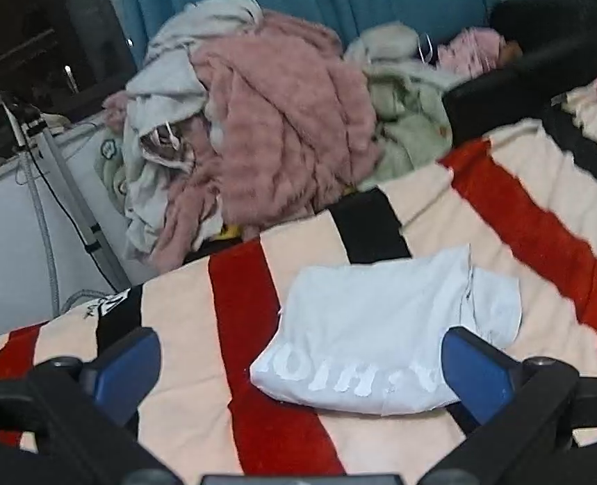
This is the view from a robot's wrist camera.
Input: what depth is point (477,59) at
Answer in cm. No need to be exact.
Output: 152 centimeters, roughly.
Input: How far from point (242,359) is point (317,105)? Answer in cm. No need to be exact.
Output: I get 87 centimeters.
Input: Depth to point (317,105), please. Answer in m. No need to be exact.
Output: Looks like 1.31 meters.
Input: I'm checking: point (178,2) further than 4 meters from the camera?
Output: No
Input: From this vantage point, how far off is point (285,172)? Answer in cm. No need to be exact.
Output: I'd estimate 127 centimeters.
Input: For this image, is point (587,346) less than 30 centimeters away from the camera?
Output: No
